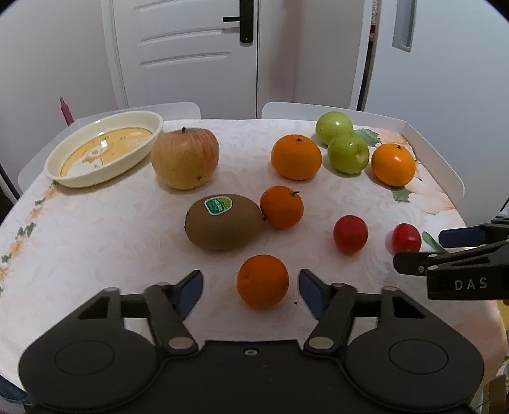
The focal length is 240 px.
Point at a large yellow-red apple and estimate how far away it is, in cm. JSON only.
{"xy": [185, 158], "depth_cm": 21.3}
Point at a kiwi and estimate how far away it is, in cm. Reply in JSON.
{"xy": [224, 222], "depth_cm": 17.7}
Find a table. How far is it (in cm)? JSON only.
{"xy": [95, 229], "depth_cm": 21.0}
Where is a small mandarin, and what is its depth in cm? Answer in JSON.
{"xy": [262, 282], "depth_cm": 14.6}
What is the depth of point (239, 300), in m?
0.17
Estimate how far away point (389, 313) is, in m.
0.07
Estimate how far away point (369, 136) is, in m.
0.36
